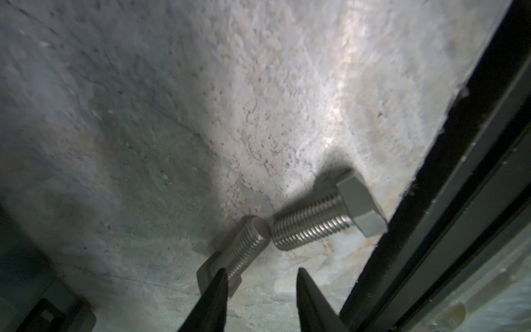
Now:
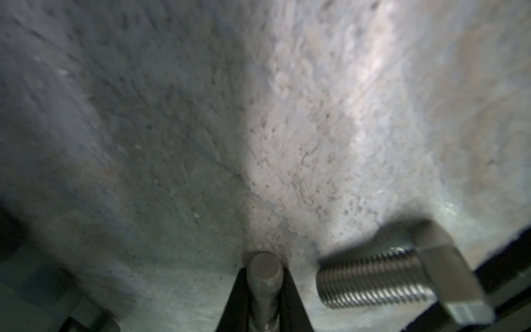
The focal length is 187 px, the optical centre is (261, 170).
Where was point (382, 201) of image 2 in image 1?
[312, 152]
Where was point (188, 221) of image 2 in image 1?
[158, 183]
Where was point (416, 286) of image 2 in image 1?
[340, 217]
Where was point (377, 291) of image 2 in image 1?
[316, 228]
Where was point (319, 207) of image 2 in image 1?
[266, 161]
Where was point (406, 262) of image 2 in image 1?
[333, 201]
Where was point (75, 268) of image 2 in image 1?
[49, 248]
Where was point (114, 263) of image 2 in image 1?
[89, 237]
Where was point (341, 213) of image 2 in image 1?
[284, 166]
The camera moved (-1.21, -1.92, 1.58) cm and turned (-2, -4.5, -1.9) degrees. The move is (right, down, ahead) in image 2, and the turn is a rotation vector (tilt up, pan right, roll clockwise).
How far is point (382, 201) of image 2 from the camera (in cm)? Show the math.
In image 1: (312, 152)
Lens distortion: small
Corrected for the turn = (312, 152) rotated by (2, 4.5, 1.9) degrees = (329, 147)
Disparity in y = 147 − 201 = -54 px
Pixels from centre = 147 − 170 = -23 px
Depth = (focal length × move down − pixels from centre × move ahead) ÷ disparity = (187 × (-1.92) − (-23) × 1.58) ÷ (-54) = (-359.04 − (-36.34)) ÷ (-54) = -322.7 ÷ (-54) = 6.0 cm
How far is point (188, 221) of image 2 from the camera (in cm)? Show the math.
In image 1: (158, 183)
Lens distortion: small
Corrected for the turn = (158, 183) rotated by (2, 4.5, 1.9) degrees = (176, 173)
Disparity in y = 173 − 221 = -48 px
Pixels from centre = 173 − 170 = 3 px
Depth = (focal length × move down − pixels from centre × move ahead) ÷ disparity = (187 × (-1.92) − 3 × 1.58) ÷ (-48) = (-359.04 − 4.74) ÷ (-48) = -363.78 ÷ (-48) = 7.6 cm
